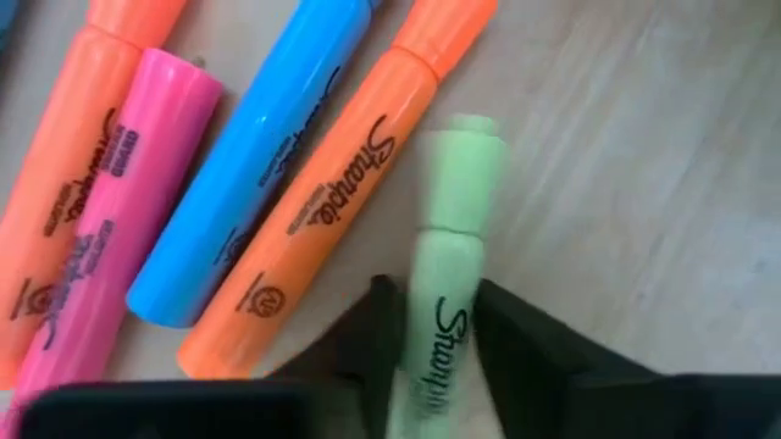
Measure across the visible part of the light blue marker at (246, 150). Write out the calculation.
True size ≈ 1.6 cm
Edges: (221, 135), (283, 172)
Apparent size = √((283 - 221)² + (172 - 135)²) = 72 px
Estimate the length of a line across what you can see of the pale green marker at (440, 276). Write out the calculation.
True size ≈ 1.5 cm
Edges: (413, 271), (477, 283)
Apparent size = √((477 - 413)² + (283 - 271)²) = 65 px
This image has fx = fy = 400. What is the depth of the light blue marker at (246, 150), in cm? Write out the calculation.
Depth = focal length · true size / apparent size = 400 · 1.6 / 72 = 8.9 cm
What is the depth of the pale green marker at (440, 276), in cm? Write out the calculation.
Depth = focal length · true size / apparent size = 400 · 1.5 / 65 = 9.2 cm
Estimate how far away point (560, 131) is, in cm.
9.4
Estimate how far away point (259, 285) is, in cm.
9.1
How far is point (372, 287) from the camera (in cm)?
10.0
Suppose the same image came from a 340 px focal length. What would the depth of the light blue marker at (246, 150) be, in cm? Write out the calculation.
Depth = focal length · true size / apparent size = 340 · 1.6 / 72 = 7.6 cm
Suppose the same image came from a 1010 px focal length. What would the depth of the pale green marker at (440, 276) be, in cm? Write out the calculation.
Depth = focal length · true size / apparent size = 1010 · 1.5 / 65 = 23.3 cm
